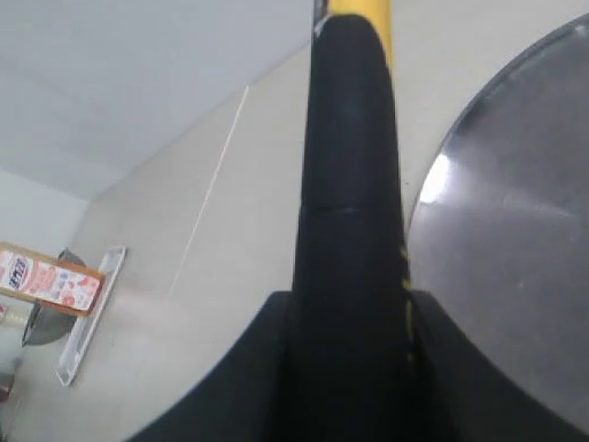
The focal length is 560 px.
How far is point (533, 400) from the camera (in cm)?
7.8
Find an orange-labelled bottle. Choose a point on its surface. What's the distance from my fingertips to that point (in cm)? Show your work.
Where the fingertips would meet: pixel (351, 332), depth ≈ 12.0 cm
Orange-labelled bottle: pixel (36, 278), depth ≈ 110.2 cm
Ahead = object depth - fingertip depth = 110.2 - 12.0 = 98.2 cm
Right of the fingertips ≈ -59.5 cm
Down from the fingertips ≈ 16.8 cm
Distance = √(ahead² + right² + down²) = √(98.2² + (-59.5)² + 16.8²) = 116.0 cm
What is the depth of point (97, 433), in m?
0.757
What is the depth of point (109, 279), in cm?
112.5
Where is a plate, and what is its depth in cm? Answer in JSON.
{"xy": [552, 219], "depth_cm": 25.9}
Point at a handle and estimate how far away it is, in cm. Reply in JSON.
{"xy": [346, 150], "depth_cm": 10.3}
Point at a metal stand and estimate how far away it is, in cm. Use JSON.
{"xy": [87, 317], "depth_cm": 113.7}
